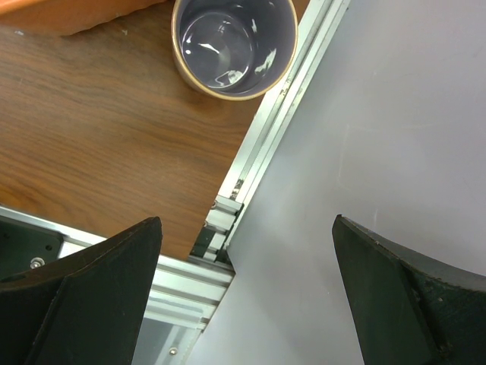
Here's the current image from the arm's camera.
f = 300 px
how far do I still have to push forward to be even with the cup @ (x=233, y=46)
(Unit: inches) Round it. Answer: 9 in
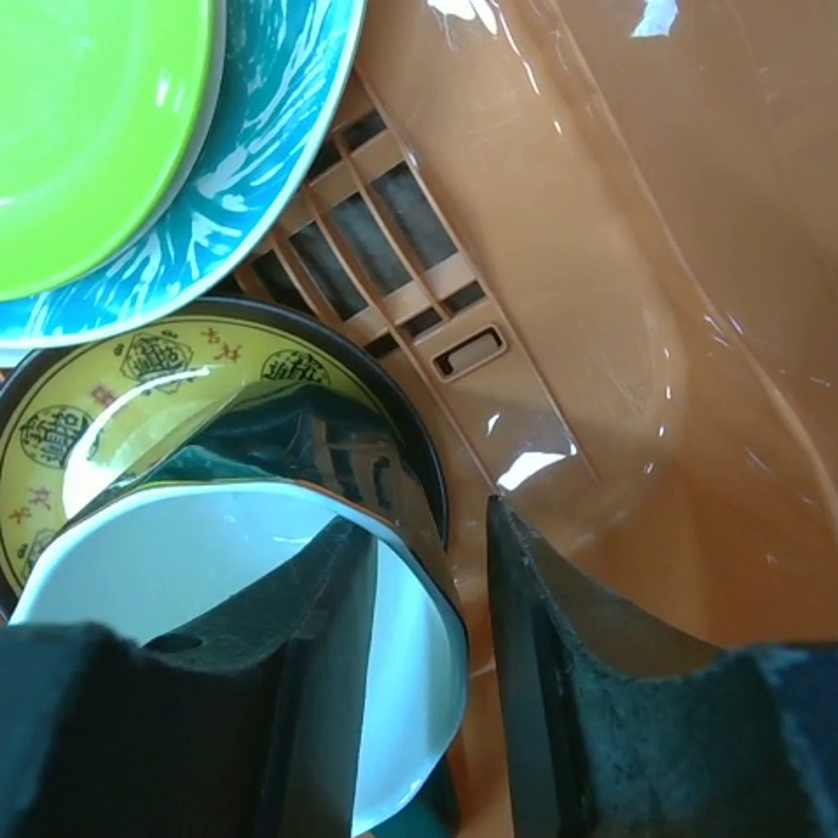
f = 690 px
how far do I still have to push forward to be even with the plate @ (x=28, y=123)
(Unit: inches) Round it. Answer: 3 in
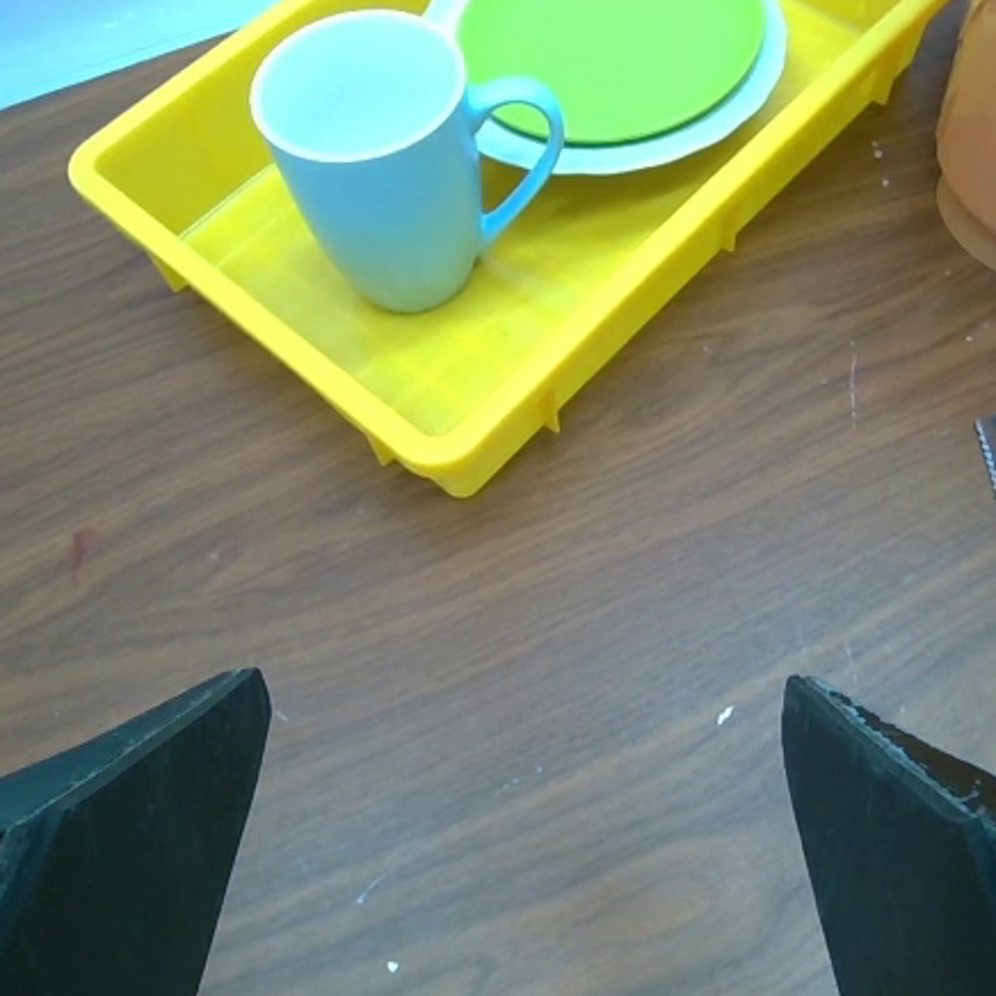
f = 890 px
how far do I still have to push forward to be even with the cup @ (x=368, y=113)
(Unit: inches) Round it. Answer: 11 in
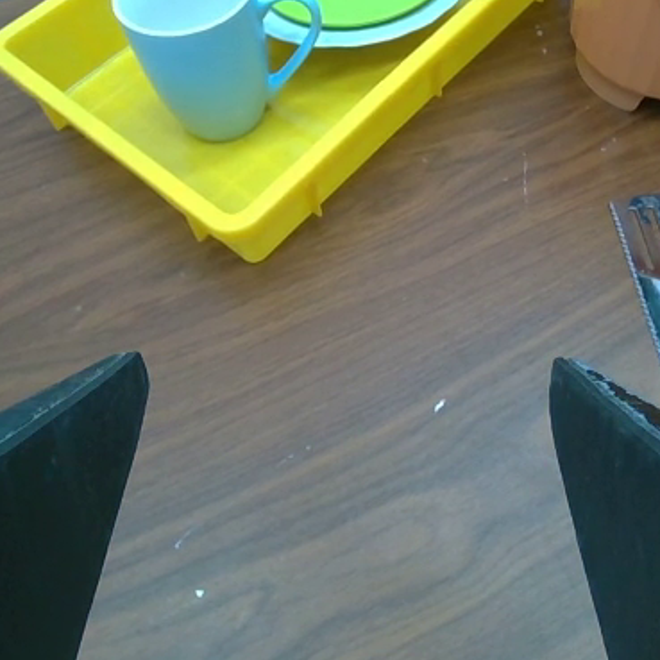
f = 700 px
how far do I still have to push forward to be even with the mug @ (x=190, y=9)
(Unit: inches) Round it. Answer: 12 in
